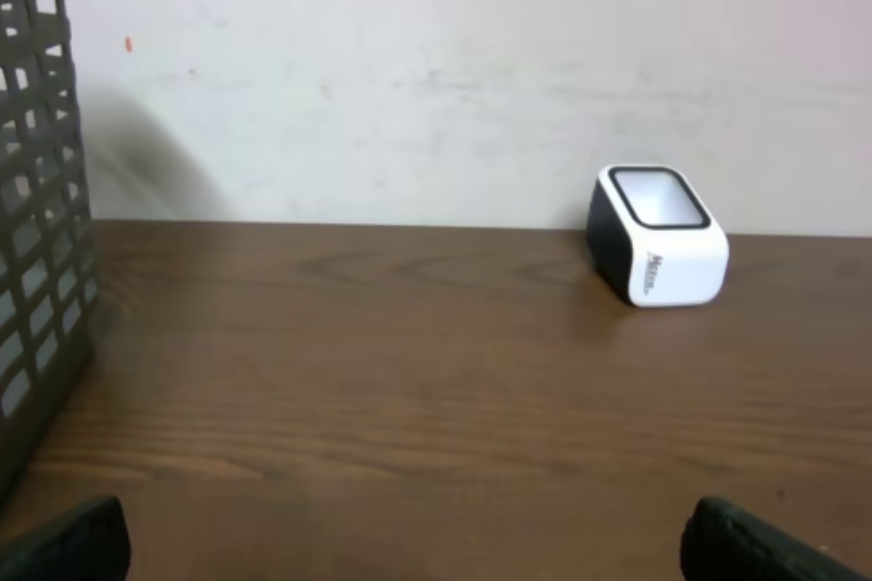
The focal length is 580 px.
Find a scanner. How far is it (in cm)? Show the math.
Location: (660, 240)
Endpoints: (586, 235), (726, 235)
Size in the image = 726 - 586 = 140 px
Real size ≈ 11.9 cm
Distance = focal length × real size / size in the image = 580 × 11.9 / 140 = 49.3 cm
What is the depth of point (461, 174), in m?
0.593
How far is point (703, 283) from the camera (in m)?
0.486
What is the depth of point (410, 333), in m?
0.450
